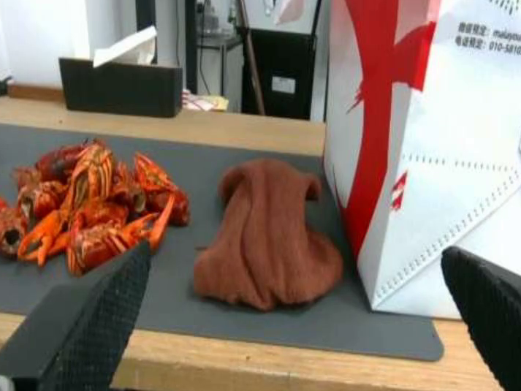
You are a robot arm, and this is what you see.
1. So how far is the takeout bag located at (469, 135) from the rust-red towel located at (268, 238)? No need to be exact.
155mm.
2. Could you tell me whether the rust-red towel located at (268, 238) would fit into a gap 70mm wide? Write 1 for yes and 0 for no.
0
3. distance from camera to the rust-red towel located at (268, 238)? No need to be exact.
288mm.
